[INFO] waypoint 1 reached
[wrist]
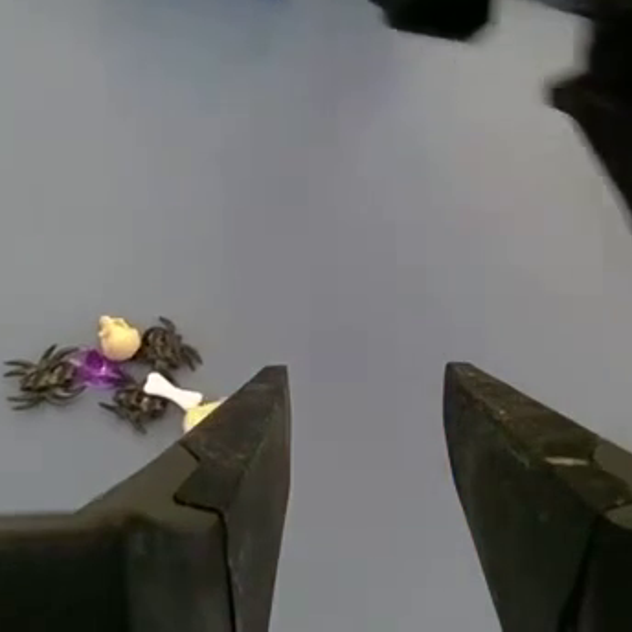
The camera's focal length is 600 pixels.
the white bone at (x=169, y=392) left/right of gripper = left
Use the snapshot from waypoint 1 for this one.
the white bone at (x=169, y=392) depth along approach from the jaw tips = 0.130 m
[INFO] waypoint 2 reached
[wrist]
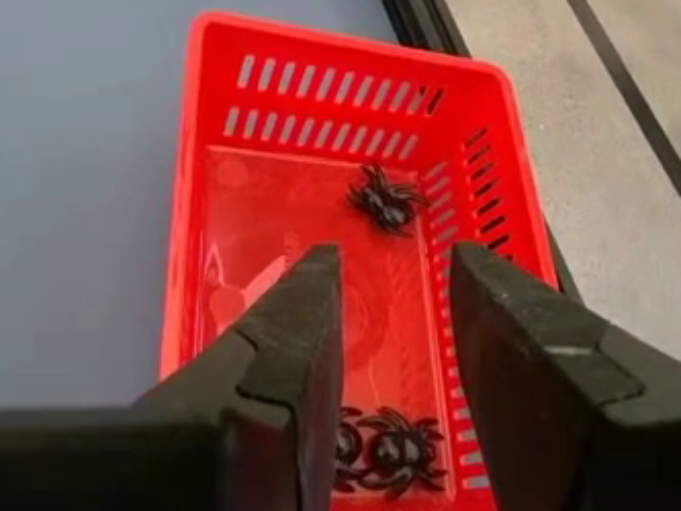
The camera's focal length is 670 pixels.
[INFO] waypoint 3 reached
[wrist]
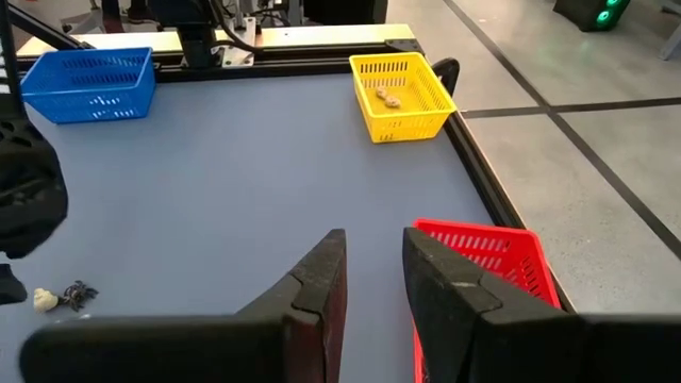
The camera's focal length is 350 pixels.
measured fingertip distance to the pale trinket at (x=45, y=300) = 0.346 m
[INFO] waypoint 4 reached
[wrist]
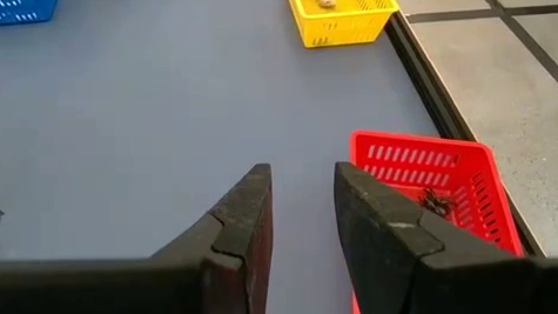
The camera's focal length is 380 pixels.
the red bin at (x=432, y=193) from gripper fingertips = 0.268 m
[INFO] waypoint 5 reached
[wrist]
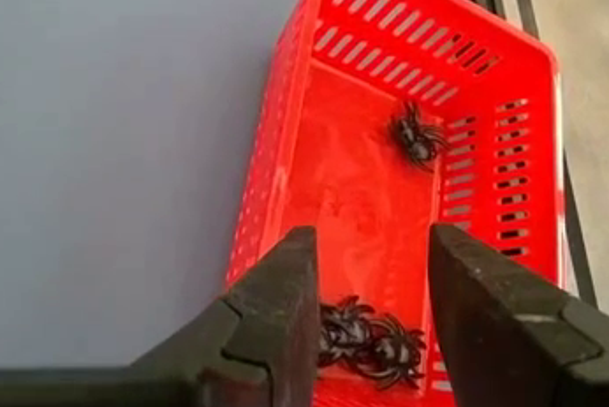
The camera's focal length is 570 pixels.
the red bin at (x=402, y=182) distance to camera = 0.246 m
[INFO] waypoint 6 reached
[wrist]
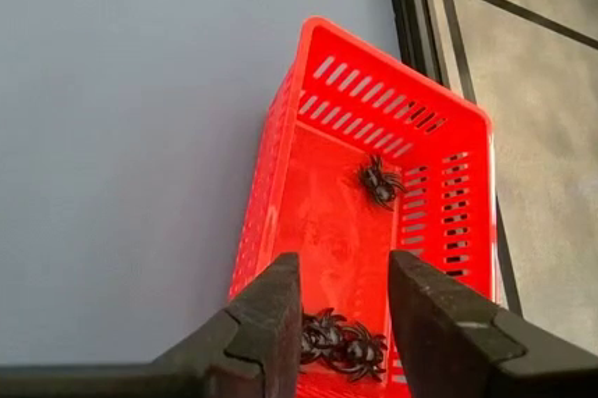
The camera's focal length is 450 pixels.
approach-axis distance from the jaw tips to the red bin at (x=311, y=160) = 0.135 m
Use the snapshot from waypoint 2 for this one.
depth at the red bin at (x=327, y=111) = 0.242 m
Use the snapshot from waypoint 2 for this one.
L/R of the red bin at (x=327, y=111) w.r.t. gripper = left
